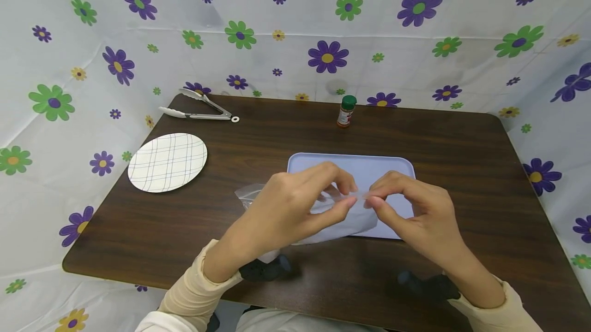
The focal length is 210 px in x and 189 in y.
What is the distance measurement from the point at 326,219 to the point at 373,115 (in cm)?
54.9

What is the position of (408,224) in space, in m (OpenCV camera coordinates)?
(0.107, 0.062, 0.204)

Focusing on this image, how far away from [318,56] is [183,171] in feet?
1.527

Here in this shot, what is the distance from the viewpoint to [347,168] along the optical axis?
0.493m

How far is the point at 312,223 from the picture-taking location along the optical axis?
7.70 inches

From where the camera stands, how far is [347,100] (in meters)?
0.539

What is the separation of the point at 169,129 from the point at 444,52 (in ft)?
2.435

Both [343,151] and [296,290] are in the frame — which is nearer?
[296,290]

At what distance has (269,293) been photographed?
0.406 metres

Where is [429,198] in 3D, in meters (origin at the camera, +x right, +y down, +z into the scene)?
(0.118, 0.032, 0.190)

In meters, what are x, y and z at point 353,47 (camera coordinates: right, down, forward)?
(0.132, -0.308, 0.498)

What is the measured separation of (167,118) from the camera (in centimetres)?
66.2

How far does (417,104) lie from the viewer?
63.7 centimetres

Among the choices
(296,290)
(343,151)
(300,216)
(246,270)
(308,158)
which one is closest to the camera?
(300,216)

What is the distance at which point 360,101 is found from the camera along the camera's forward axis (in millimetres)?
655

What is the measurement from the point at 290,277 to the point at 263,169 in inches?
10.91

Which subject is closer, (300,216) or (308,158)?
(300,216)

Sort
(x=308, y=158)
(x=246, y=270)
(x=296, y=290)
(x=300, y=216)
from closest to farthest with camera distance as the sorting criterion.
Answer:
(x=300, y=216) → (x=246, y=270) → (x=296, y=290) → (x=308, y=158)

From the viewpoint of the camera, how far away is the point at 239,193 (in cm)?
27.2

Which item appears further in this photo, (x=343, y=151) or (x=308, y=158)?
(x=343, y=151)

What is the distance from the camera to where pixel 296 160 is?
20.42 inches

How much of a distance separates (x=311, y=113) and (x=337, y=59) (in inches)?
7.36

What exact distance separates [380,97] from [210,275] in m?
0.634
